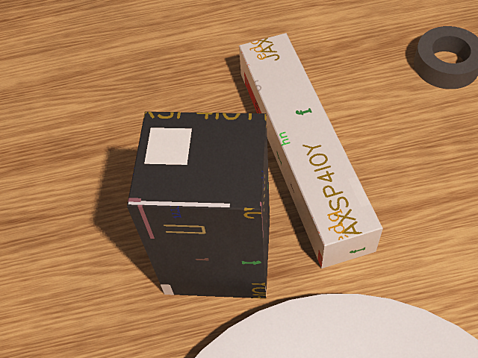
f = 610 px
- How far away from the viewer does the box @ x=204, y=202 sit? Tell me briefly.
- 32.7 centimetres, roughly.
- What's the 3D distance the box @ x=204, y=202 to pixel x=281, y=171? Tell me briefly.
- 16.6 centimetres
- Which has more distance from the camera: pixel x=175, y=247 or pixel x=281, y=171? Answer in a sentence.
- That's pixel x=281, y=171.
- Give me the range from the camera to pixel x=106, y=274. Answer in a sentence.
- The camera is 44.9 centimetres from pixel x=106, y=274.
